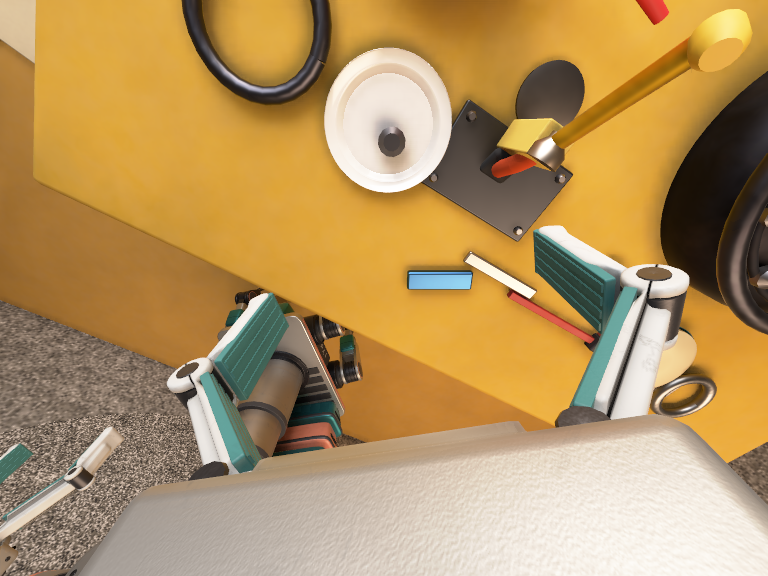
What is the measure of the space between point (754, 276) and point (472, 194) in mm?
442

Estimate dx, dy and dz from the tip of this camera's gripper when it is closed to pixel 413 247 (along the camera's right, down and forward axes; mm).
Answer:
(48, -75, 423)

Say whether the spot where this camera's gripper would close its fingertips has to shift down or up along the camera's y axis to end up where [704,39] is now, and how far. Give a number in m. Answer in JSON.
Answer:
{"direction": "up", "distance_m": 0.176}

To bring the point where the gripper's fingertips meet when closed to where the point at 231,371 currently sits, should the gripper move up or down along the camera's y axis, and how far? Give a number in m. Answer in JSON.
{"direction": "down", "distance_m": 0.039}

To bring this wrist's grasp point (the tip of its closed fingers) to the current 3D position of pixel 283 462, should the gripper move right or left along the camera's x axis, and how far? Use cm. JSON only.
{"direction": "left", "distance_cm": 2.9}

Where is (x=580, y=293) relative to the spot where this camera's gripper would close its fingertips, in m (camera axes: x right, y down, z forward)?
(0.070, 0.006, -0.049)

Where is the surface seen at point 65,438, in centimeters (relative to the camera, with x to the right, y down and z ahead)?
(-139.8, 66.1, 134.9)

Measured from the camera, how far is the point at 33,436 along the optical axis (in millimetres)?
1303

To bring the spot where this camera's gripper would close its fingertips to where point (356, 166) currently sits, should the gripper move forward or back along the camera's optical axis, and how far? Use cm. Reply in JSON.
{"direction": "forward", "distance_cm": 34.5}

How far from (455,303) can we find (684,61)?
468mm

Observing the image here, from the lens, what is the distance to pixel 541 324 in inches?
26.42

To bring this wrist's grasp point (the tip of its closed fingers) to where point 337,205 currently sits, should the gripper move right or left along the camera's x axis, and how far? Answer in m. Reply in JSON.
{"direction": "left", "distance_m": 0.094}

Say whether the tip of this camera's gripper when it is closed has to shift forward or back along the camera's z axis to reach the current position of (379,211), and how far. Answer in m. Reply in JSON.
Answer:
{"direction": "forward", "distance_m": 0.392}

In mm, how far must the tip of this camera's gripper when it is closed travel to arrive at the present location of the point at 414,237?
427

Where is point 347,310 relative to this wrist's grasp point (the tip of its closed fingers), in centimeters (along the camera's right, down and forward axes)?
(-8.8, 5.2, 49.6)

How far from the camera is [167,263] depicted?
1.516m

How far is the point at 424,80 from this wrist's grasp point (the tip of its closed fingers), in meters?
0.419

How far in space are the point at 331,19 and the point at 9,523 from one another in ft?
2.313

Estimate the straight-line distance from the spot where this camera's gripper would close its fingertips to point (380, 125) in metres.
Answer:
0.412

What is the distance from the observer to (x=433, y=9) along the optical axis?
42.9 centimetres
